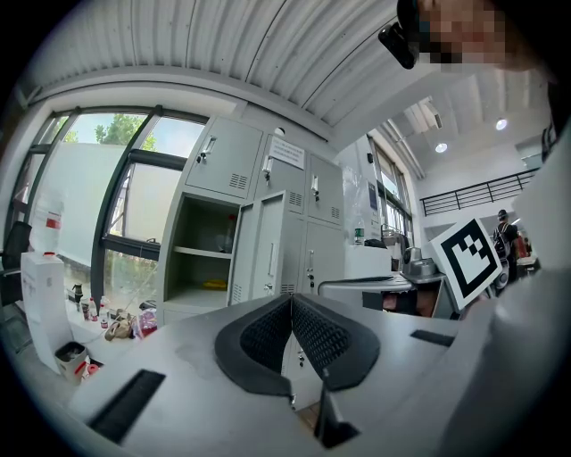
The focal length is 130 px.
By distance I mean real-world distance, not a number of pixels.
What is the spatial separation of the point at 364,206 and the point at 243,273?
105.5cm

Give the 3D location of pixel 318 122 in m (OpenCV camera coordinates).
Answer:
(0.393, -1.342, 1.441)

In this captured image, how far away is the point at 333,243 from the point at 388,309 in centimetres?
67.7

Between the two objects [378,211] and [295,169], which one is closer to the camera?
[295,169]

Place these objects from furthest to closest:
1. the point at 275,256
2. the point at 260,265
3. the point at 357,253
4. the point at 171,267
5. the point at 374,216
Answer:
the point at 374,216, the point at 357,253, the point at 171,267, the point at 260,265, the point at 275,256

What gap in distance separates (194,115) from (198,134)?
11.31 inches

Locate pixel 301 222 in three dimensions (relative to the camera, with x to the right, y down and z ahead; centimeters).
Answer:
(6.9, -2.5, 66.7)

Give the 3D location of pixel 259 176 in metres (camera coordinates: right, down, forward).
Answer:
(-0.131, -0.240, 0.598)

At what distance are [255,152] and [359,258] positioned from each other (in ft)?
2.757

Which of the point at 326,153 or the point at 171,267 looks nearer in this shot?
the point at 171,267

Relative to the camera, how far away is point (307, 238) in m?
0.670

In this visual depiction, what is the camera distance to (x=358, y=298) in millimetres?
116

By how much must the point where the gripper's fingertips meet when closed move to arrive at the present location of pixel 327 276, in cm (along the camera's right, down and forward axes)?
(21.5, 21.3, 58.9)

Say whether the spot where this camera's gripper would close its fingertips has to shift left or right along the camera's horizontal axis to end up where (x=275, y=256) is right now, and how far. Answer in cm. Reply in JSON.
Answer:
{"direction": "left", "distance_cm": 3.9}

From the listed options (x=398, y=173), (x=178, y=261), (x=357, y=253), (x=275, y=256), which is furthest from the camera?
(x=398, y=173)

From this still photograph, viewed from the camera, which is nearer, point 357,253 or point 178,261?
point 178,261

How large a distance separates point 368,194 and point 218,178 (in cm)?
122.3

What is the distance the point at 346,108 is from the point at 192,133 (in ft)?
5.949

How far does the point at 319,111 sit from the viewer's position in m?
1.350

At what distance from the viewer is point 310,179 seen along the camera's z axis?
2.437 ft

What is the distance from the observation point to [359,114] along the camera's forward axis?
114.8 centimetres

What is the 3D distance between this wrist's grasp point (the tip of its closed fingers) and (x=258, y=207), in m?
0.376

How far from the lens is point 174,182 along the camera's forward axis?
1.039 metres

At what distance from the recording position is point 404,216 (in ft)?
11.679

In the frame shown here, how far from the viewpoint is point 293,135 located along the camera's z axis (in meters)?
1.375

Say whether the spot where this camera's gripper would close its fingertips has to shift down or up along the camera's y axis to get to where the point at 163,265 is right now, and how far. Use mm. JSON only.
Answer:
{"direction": "down", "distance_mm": 80}

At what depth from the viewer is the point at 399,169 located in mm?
4045
